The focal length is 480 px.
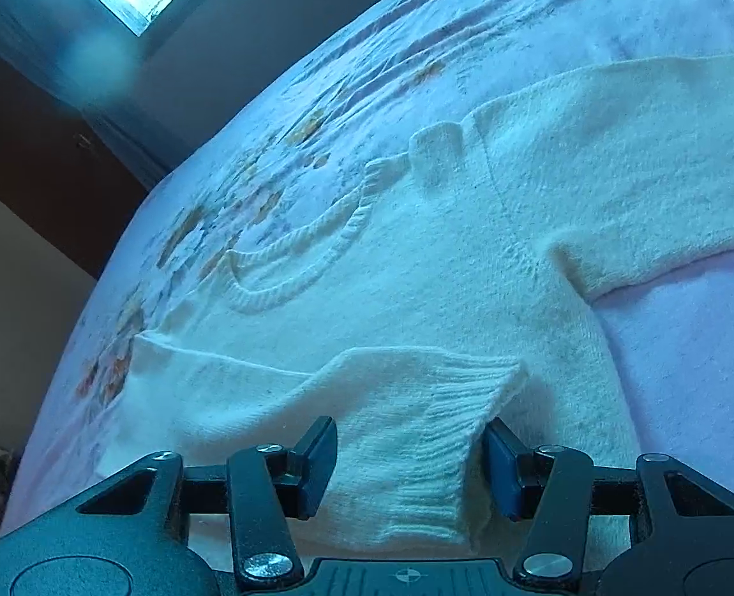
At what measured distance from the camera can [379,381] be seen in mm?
173

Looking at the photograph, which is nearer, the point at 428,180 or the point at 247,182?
the point at 428,180

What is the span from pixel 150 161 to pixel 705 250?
208.5cm

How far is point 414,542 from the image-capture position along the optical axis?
0.128 m

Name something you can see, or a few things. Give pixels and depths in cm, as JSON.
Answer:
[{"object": "ribbed cuff", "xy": [440, 434], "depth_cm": 14.1}]

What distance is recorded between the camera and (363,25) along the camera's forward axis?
0.803 m

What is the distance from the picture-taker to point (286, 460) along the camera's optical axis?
0.337ft

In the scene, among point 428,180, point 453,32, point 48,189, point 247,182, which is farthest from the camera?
point 48,189

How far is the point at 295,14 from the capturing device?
1.555 m

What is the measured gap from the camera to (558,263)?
177mm

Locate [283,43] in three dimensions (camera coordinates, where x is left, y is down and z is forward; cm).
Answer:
(33.8, -97.4, 162.9)

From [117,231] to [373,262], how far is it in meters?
2.422

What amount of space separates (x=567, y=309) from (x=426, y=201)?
13.1 centimetres

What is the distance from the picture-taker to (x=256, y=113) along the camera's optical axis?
37.00 inches

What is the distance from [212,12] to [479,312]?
1.896 metres

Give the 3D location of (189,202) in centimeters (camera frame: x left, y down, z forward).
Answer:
(33.4, -17.9, 84.1)

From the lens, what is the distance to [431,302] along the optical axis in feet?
0.721

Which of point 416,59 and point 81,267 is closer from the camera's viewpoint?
point 416,59
